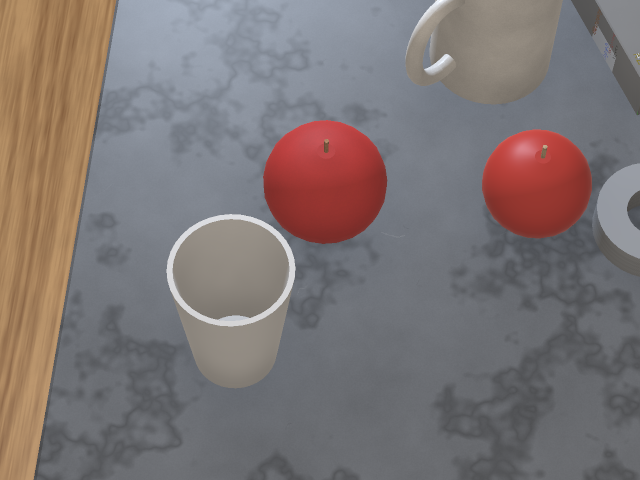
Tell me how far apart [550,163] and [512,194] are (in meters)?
0.027

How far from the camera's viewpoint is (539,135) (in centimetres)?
101.6

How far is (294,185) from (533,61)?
0.173m

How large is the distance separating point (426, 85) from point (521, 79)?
58mm

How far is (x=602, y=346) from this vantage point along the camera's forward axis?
1.010 metres

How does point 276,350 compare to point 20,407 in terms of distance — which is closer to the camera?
point 276,350

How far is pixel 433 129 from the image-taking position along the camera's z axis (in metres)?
1.081

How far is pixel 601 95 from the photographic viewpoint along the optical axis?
109.5 cm

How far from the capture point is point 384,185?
1.013 meters

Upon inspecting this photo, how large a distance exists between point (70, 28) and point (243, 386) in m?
1.069

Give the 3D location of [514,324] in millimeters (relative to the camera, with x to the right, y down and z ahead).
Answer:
(109, 47, 1016)

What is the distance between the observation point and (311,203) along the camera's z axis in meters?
0.992

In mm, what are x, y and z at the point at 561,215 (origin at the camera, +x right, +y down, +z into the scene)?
(134, -14, 1007)

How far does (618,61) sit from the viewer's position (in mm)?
1088

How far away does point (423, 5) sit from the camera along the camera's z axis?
112.8 cm

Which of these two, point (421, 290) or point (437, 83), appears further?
point (437, 83)

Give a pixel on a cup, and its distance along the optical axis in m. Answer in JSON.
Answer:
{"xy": [232, 288], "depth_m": 0.991}

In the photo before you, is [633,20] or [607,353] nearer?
[607,353]
